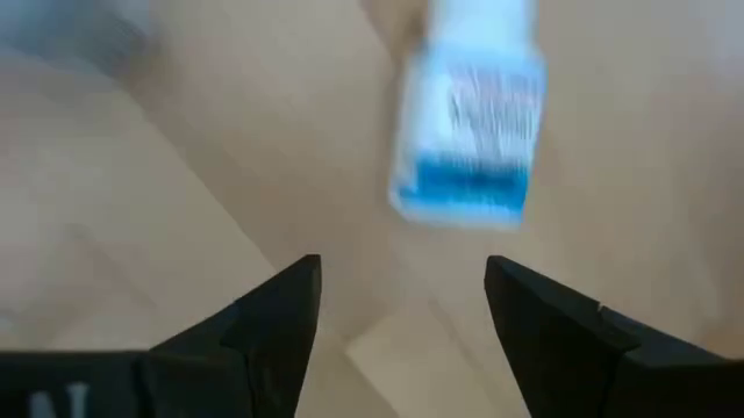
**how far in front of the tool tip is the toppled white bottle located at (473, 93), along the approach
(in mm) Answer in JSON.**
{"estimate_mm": 38}

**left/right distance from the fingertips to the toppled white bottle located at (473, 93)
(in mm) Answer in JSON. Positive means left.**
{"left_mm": -24}

